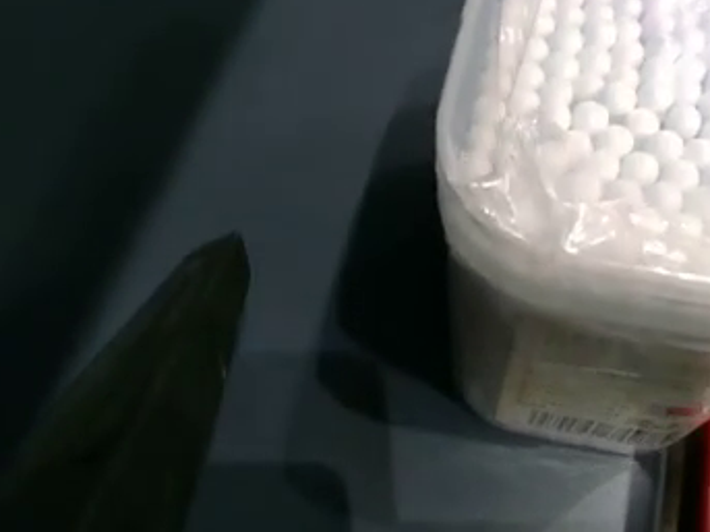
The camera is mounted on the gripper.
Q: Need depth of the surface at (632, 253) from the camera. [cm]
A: 7.7 centimeters
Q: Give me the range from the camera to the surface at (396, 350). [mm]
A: 157 millimeters
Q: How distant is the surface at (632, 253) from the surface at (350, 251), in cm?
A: 9.8 centimeters
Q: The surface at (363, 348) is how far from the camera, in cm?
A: 15.8 centimeters
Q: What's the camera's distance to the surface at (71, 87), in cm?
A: 20.5 centimeters
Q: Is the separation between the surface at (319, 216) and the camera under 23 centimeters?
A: yes
